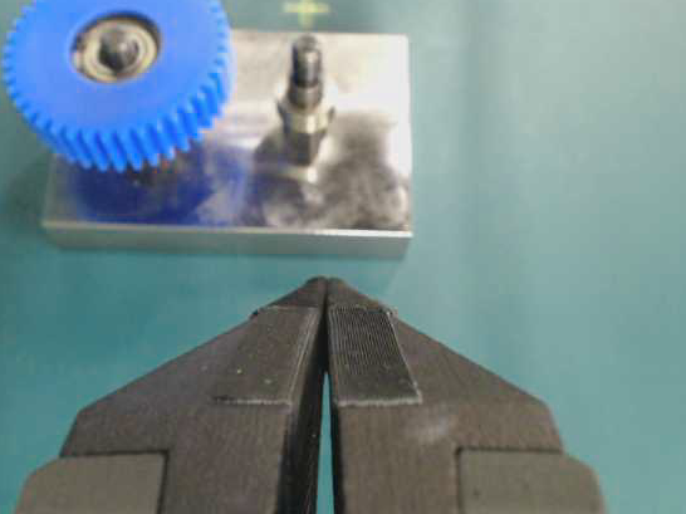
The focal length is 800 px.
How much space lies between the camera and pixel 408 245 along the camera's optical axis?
1.002ft

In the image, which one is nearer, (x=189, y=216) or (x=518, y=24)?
(x=189, y=216)

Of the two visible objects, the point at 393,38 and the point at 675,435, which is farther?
the point at 393,38

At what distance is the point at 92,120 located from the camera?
21.9 cm

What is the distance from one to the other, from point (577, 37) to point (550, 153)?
6.2 cm

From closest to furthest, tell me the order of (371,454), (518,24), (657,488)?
1. (371,454)
2. (657,488)
3. (518,24)

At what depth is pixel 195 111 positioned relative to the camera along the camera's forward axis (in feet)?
0.743

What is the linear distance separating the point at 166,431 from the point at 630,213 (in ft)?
0.895

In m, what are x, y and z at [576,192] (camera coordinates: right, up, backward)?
(0.093, 0.026, -0.319)

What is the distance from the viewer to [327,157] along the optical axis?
0.297 metres

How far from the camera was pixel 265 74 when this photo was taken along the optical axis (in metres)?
0.310

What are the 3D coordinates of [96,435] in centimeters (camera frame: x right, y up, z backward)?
(-2.5, -1.8, -8.0)

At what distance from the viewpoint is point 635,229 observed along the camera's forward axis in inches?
12.34

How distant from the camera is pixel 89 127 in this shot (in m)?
0.218

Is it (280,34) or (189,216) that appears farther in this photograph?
(280,34)

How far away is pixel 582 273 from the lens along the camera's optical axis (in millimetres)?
305

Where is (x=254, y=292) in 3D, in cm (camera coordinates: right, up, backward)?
(-3.3, -1.3, -29.5)

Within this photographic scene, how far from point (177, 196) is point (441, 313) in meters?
0.105

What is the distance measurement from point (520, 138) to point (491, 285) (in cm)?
6.7

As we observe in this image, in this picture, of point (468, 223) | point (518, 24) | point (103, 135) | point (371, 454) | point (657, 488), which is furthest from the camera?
point (518, 24)

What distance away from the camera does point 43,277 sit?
0.294 meters

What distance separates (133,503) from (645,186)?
29.1 cm

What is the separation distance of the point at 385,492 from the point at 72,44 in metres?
0.198
